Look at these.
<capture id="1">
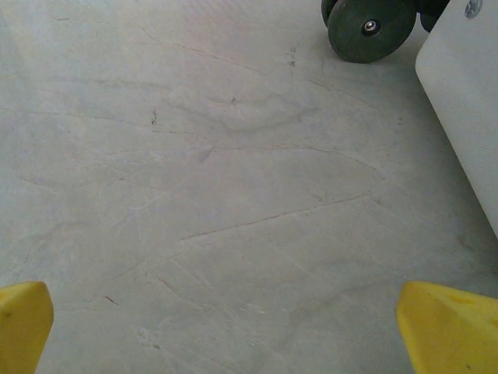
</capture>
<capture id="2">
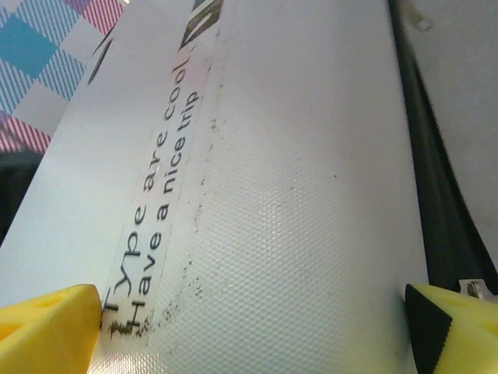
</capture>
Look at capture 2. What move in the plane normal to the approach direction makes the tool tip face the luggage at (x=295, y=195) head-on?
Right 0.5 inches, then up 1.2 inches.
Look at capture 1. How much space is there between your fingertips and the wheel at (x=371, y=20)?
8.7 inches.
